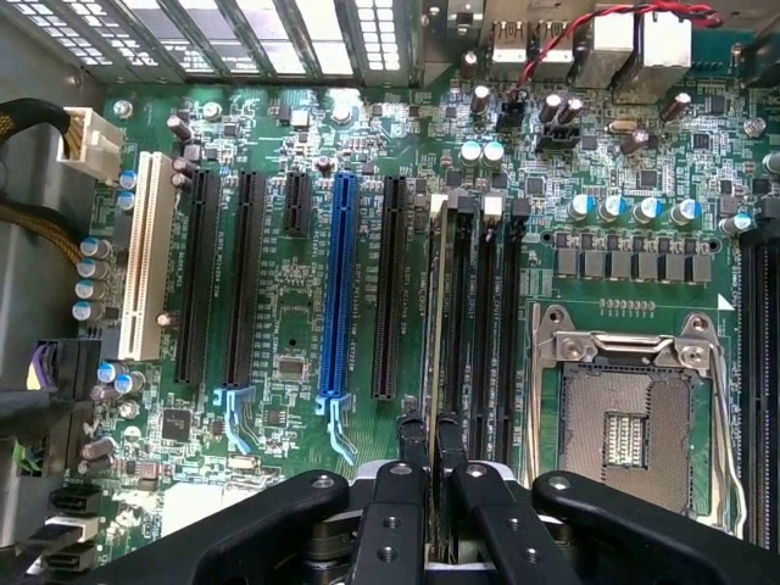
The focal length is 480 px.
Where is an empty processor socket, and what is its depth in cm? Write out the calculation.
Location: (627, 422)
Edges: (560, 432), (689, 441)
Size in the image = √((689 - 560)² + (441 - 432)²) = 129 px
True size ≈ 5.0 cm
Depth = focal length · true size / size in the image = 480 · 5.0 / 129 = 18.6 cm
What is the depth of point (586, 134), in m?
0.200
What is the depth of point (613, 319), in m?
0.192
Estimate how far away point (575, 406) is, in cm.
18.9
